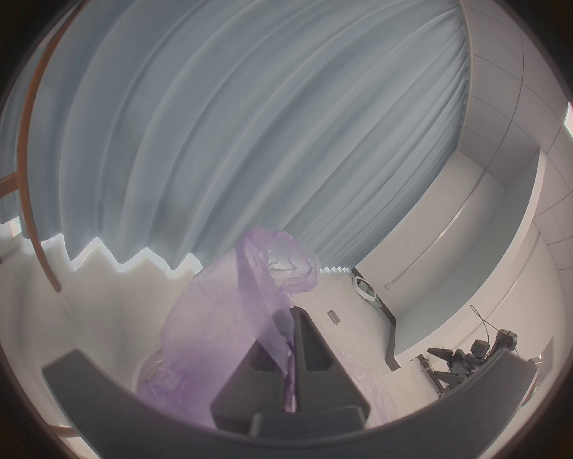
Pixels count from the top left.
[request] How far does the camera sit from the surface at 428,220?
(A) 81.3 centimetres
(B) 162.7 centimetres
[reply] B
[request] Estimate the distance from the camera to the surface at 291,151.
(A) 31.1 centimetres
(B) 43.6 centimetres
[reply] B
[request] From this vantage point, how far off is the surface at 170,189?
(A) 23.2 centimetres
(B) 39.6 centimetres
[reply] B
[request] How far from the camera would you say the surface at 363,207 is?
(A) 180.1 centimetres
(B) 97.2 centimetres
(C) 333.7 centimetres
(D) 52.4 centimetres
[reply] B
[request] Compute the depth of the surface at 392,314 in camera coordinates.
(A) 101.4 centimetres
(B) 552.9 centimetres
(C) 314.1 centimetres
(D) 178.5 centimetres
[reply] D
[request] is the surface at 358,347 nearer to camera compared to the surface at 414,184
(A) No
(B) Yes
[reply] B
